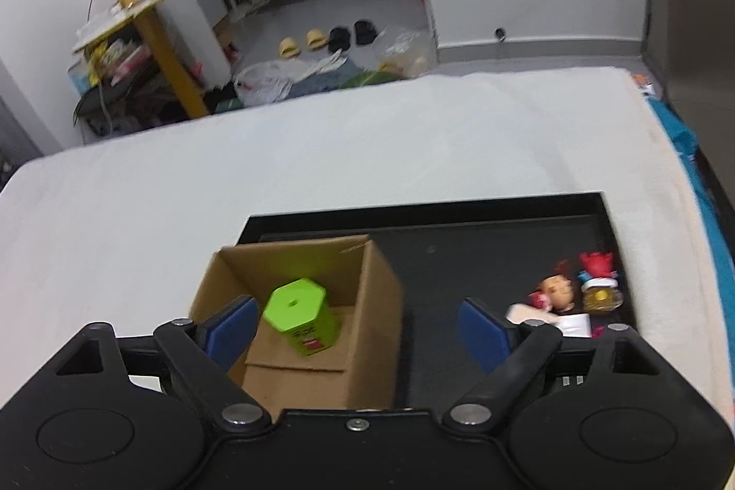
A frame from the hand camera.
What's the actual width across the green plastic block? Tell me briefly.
0.070 metres
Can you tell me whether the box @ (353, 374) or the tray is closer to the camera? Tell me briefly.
It's the box.
